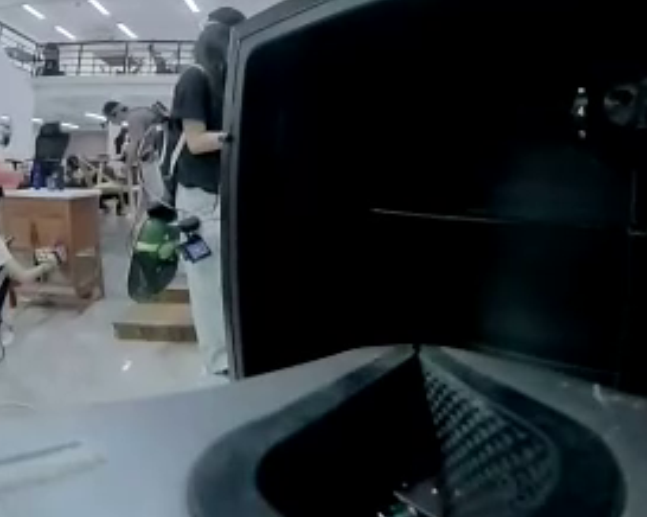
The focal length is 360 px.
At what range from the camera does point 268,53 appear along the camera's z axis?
28.7 cm

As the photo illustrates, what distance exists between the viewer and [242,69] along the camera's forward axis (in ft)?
0.97

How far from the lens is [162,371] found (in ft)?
5.79

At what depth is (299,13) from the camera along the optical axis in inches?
9.31

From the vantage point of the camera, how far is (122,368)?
69.72 inches

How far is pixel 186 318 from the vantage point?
211.3 centimetres

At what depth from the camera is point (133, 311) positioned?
2.21m

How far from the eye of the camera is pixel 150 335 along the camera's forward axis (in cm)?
206.6
